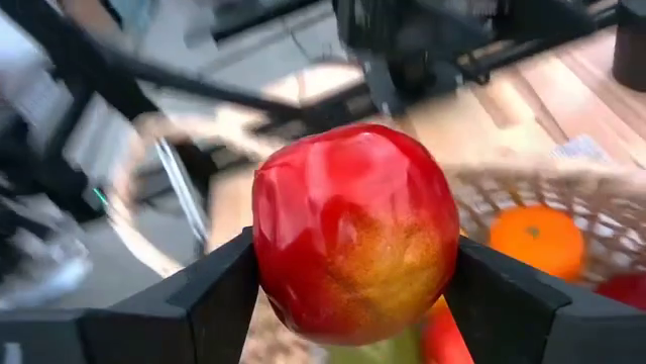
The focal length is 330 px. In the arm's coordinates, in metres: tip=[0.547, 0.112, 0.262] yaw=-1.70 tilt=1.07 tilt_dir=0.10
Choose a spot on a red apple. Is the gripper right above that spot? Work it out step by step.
Red apple: pixel (355, 233)
Going straight down, the gripper lands at: (352, 240)
Offset right in the picture ≈ 0.010 m
Offset up in the picture ≈ -0.014 m, ignoring height (the point only appears above the landing spot because of the viewpoint)
Picture right, in the arm's axes = (cos(yaw), sin(yaw)) = (cos(-1.70), sin(-1.70)) = (-0.129, -0.992)
Picture up, in the arm's axes = (-sin(yaw), cos(yaw)) = (0.992, -0.129)
Move = offset right × picture right + offset up × picture up = 0.010 × (-0.129, -0.992) + (-0.014) × (0.992, -0.129) = (-0.015, -0.008) m
Target = tip + move = (0.547, 0.112) + (-0.015, -0.008) = (0.532, 0.104) m
Length of the move = √((-0.015)² + (-0.008)²) = 0.017 m
Lined up (within 0.02 m)? 0.017 < 0.02, so yes
